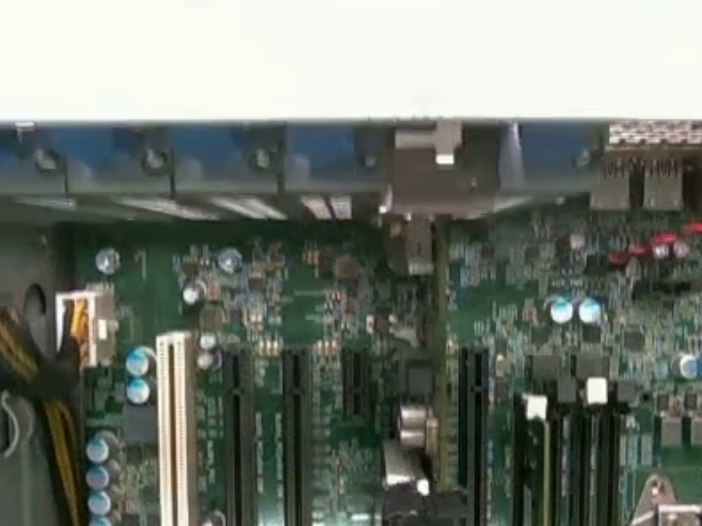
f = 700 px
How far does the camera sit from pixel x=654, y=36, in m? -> 0.094 meters
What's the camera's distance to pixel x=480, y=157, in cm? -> 13.4 centimeters
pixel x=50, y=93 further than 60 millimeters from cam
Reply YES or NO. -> YES
